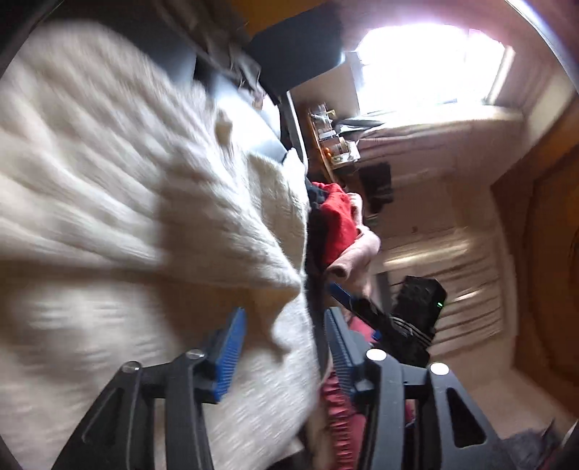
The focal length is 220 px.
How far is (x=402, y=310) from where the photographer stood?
0.882 ft

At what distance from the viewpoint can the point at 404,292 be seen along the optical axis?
0.283m

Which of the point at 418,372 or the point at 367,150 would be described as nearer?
the point at 418,372

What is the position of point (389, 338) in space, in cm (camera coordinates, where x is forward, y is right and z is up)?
(26.2, 14.2, -11.8)

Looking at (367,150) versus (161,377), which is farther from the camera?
(367,150)

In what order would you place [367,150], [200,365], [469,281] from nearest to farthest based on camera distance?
[200,365] < [367,150] < [469,281]

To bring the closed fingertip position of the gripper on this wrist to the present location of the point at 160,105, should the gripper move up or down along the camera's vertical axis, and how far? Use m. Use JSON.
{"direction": "up", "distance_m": 0.161}

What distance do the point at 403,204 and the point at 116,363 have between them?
3.357 m

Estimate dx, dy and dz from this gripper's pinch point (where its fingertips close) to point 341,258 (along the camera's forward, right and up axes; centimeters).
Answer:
(30.7, 11.5, 2.2)

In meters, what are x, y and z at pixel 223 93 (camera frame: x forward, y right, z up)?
(0.298, -0.103, 0.268)

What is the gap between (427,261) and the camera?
8.891ft

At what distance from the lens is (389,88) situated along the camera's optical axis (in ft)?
3.919

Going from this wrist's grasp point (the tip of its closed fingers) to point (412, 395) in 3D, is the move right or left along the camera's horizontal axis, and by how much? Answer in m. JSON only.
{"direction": "right", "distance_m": 0.046}

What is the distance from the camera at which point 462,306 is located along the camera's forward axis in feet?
7.787

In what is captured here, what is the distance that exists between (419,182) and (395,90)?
72.39 inches

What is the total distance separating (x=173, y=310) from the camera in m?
0.141

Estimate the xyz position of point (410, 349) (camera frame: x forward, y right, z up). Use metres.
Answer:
(0.227, 0.157, -0.121)

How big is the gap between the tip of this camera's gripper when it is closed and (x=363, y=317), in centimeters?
22.2

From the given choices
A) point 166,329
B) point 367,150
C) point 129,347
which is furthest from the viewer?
point 367,150

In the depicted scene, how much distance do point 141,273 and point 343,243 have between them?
418 mm

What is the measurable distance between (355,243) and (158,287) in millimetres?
439

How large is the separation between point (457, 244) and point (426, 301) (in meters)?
3.293

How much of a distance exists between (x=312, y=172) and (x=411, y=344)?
1.248 metres

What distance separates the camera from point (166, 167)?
0.462 feet

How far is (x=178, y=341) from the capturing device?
0.136 meters

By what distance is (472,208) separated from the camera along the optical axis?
2409 millimetres
